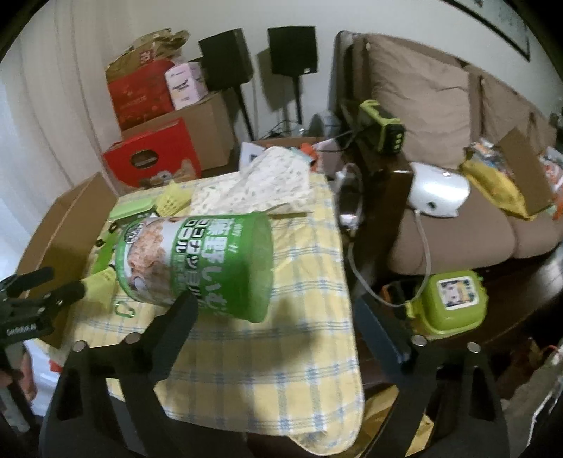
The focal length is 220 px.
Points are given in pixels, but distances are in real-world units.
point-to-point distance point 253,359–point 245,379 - 2.3 cm.
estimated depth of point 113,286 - 24.6 cm.
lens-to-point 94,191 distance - 32.6 cm.
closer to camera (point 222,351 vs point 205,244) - Point 205,244.
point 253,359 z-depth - 18.1 cm.
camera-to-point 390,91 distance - 57.0 cm.
